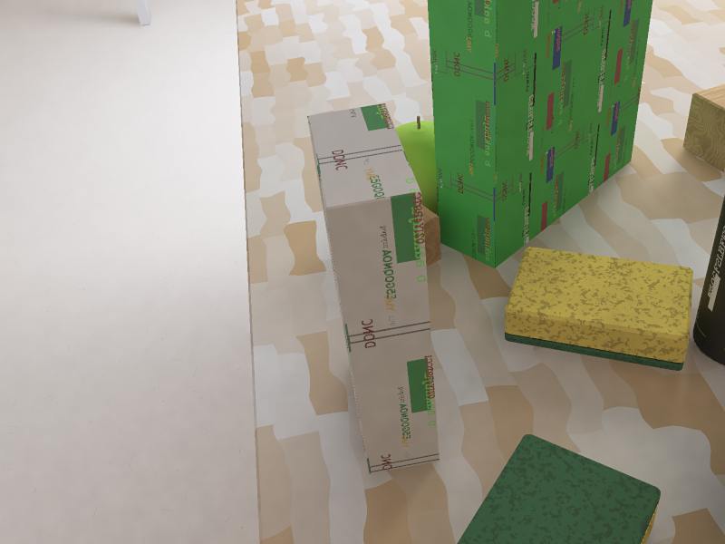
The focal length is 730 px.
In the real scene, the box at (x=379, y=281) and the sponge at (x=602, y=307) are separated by 0.194 metres, point to point.
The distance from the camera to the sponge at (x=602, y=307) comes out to 0.462 metres.
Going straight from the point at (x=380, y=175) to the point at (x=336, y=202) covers 0.026 metres.
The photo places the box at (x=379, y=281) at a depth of 0.332 metres.
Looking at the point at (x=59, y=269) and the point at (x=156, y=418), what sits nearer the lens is the point at (x=156, y=418).
